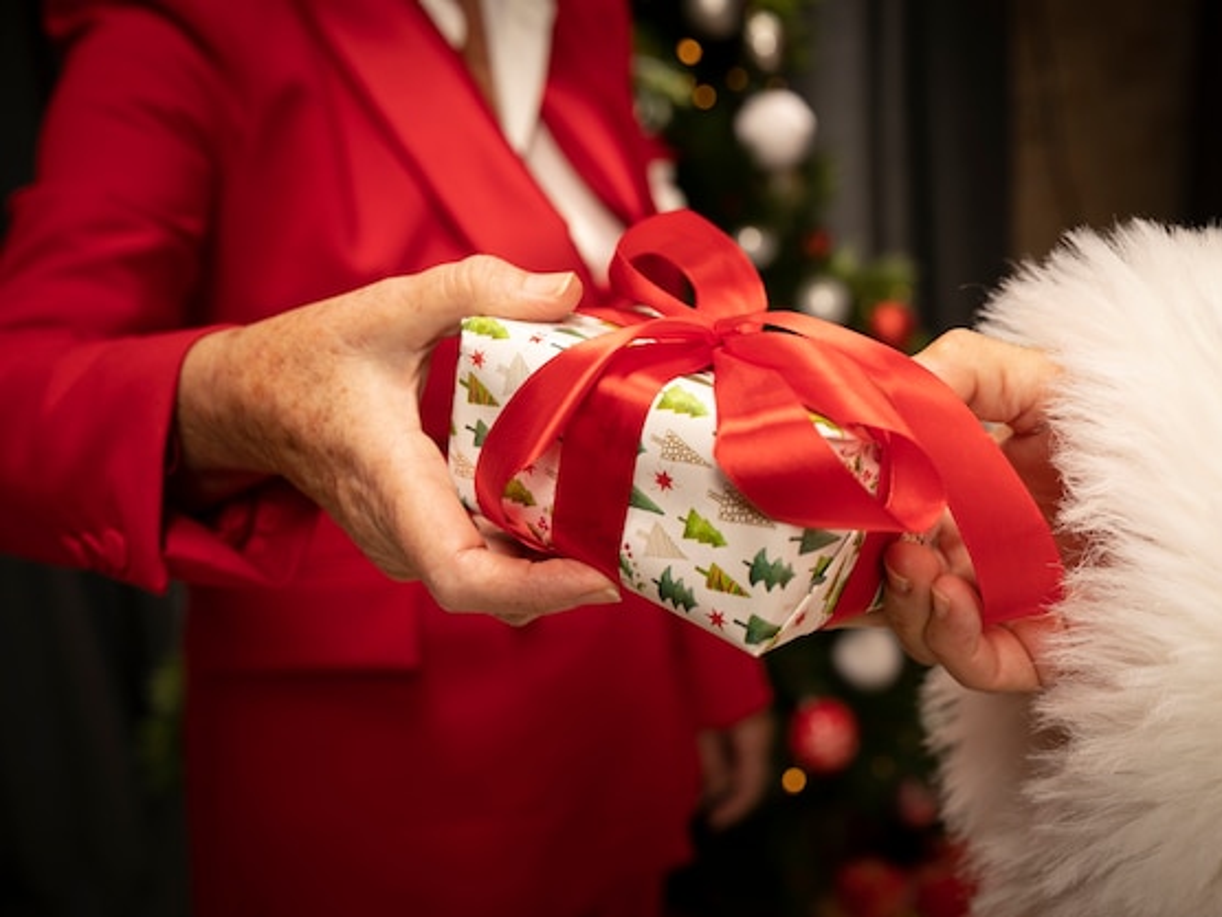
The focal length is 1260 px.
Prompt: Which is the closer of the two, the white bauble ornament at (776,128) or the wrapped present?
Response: The wrapped present is closest.

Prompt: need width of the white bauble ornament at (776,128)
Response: Somewhere near 0.070m.

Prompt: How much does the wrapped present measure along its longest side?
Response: Best guess, 0.211m.

